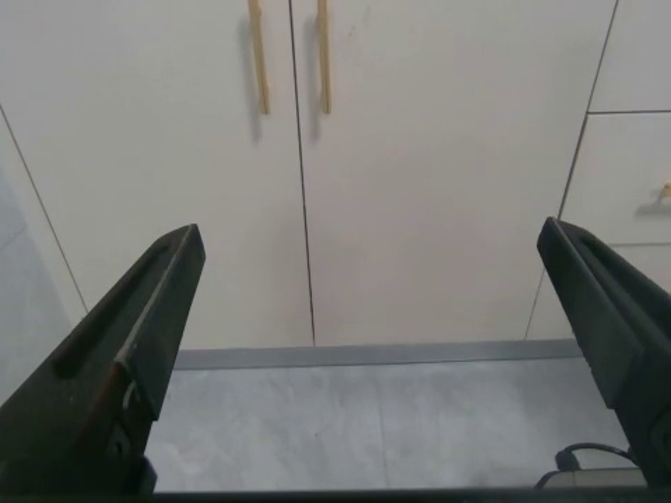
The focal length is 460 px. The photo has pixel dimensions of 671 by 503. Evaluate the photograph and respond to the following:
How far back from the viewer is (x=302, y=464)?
31.63 inches

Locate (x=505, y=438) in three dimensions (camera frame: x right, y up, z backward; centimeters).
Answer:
(31.7, -34.8, -83.9)

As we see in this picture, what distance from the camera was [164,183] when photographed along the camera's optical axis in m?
0.650

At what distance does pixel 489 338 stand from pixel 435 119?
1.487ft

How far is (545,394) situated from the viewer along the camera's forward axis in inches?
35.47

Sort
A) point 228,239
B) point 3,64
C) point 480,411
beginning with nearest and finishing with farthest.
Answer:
point 3,64, point 228,239, point 480,411

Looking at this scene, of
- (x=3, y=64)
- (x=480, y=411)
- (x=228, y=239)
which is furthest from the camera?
(x=480, y=411)

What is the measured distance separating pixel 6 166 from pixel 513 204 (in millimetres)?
726

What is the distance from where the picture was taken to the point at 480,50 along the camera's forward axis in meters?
0.556

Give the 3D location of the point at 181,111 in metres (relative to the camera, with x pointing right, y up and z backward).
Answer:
(-0.199, 0.181, -0.591)

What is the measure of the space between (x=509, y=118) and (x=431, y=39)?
15.3cm

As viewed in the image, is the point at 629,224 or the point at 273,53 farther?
the point at 629,224

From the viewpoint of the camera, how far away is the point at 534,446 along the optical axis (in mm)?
826

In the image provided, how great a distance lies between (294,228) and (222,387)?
0.413 metres

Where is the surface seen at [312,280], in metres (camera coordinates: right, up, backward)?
(-0.038, -0.048, -0.764)

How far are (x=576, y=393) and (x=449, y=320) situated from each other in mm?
326

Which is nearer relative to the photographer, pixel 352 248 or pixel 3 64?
pixel 3 64

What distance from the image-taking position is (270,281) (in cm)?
76.2

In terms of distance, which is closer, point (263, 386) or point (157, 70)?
point (157, 70)

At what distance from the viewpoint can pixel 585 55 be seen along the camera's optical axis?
562 millimetres

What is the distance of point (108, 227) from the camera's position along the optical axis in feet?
2.260

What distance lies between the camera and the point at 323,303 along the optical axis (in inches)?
31.29

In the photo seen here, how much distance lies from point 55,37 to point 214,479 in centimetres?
70.3
